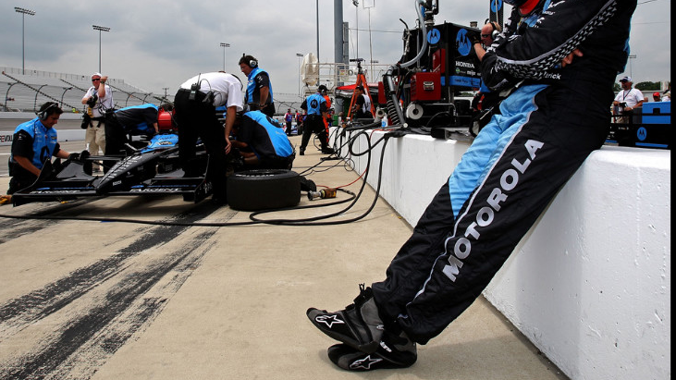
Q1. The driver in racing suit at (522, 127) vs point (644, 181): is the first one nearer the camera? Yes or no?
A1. no

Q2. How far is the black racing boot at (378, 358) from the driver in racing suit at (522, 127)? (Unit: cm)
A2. 85

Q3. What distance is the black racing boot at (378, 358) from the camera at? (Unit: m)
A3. 1.55

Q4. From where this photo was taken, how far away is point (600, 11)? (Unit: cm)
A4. 142

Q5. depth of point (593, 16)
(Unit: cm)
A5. 141

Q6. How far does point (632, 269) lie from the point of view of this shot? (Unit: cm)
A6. 127

